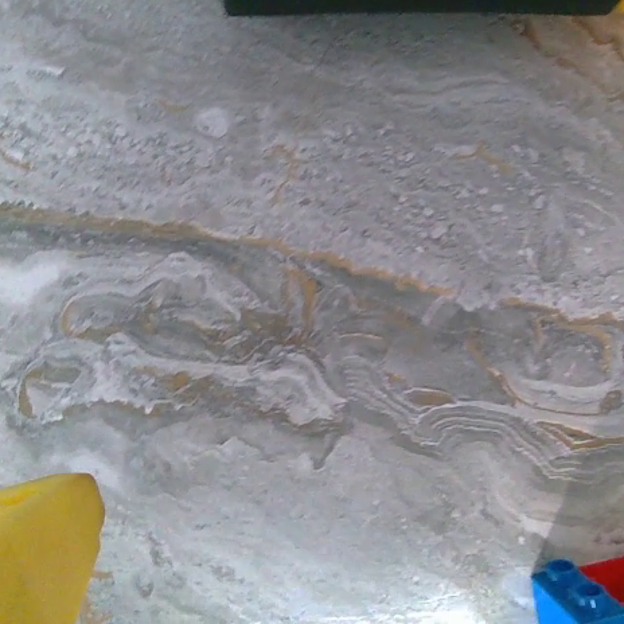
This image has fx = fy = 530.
### Is it true that the red lego located at (621, 576) is anywhere but the right half of the image?
no

### On which side of the red lego located at (621, 576), left or right as the camera sees it, should a brace go so it doesn't tip when the gripper pulls it sideways?
left

### Moving the blue lego located at (568, 597) which way, left or right, would make it less off-centre in the picture?
left

